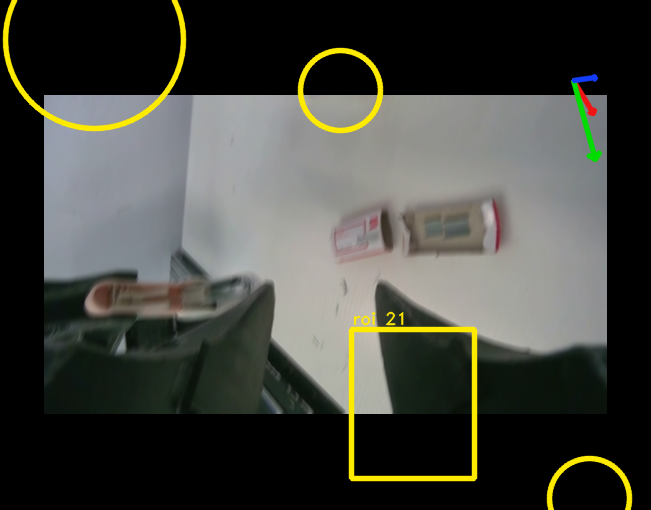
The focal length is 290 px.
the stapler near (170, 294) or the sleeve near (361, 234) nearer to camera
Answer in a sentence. Of the sleeve near (361, 234) and the stapler near (170, 294), the one nearer the lens is the stapler.
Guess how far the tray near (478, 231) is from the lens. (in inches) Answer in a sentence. Measured from the camera, the tray near (478, 231) is 8.4 inches away.
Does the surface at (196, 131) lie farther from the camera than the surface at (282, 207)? Yes.
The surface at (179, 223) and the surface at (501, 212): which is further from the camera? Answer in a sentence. Between the surface at (501, 212) and the surface at (179, 223), the one that lies farther from the camera is the surface at (179, 223).
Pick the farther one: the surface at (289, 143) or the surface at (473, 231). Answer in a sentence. Between the surface at (289, 143) and the surface at (473, 231), the object deeper in the scene is the surface at (289, 143).
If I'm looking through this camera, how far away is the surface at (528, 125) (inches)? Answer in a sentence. The z-distance from the camera to the surface at (528, 125) is 7.5 inches.
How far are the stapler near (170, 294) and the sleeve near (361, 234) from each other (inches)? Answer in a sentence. The distance from the stapler near (170, 294) to the sleeve near (361, 234) is 6.8 inches.
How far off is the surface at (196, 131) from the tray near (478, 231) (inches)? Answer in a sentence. In the real scene, the tray near (478, 231) and the surface at (196, 131) are separated by 25.0 inches, point to point.
